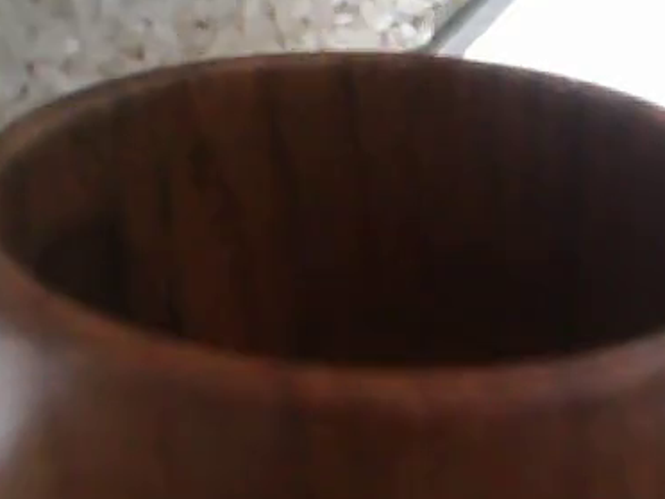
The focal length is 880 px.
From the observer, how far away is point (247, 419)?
57mm

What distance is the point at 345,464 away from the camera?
0.056m

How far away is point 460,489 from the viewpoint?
0.188 ft

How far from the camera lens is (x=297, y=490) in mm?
57

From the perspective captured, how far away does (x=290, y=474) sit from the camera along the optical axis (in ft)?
0.187

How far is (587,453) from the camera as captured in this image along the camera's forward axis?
2.35 inches

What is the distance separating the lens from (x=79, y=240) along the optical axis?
0.311ft

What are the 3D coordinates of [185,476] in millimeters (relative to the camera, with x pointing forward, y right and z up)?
(59, -10, -15)

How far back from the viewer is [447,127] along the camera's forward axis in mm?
111

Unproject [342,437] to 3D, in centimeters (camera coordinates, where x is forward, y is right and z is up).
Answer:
(5.6, 0.1, -1.2)

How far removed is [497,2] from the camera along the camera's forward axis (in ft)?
0.479

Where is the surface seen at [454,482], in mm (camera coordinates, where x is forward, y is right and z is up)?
(57, 8, -15)
